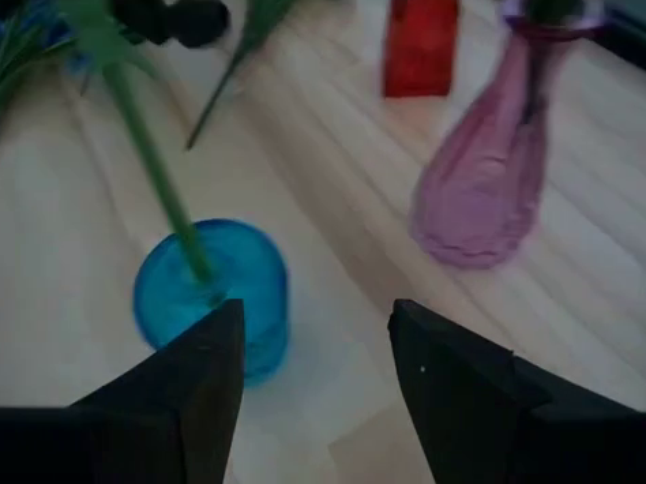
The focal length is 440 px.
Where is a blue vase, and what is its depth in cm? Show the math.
Pixel: (175, 300)
Endpoints: (145, 263), (286, 322)
Size in the image = sqrt((286 - 145)^2 + (322 - 263)^2) = 153 px
Actual size: about 6.8 cm
Depth = focal length * actual size / size in the image = 440 * 6.8 / 153 = 19.6 cm
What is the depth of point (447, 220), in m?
0.240
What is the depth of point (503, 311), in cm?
24.5
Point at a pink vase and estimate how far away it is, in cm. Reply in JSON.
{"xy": [484, 176], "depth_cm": 21.5}
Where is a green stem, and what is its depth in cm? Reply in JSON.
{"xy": [111, 72], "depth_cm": 13.3}
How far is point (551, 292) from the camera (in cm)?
24.7
